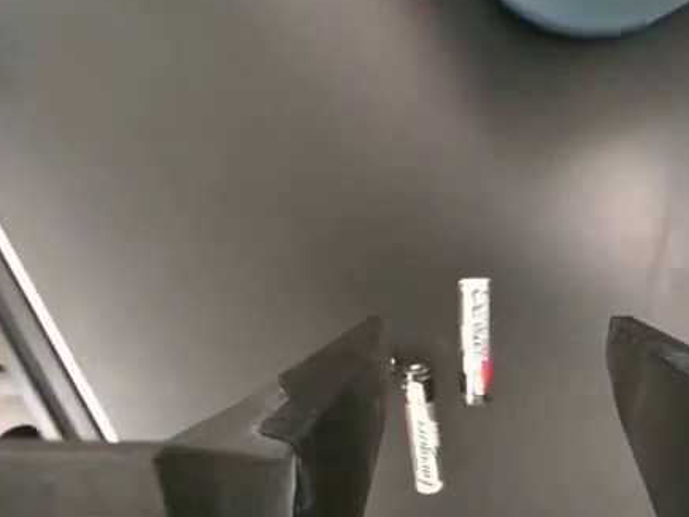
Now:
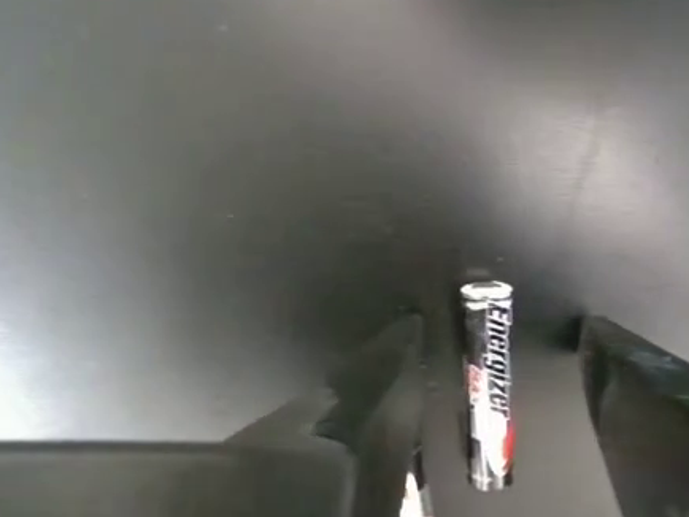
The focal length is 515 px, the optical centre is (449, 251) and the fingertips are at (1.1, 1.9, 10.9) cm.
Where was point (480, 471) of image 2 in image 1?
[467, 392]
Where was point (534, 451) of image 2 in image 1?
[512, 382]
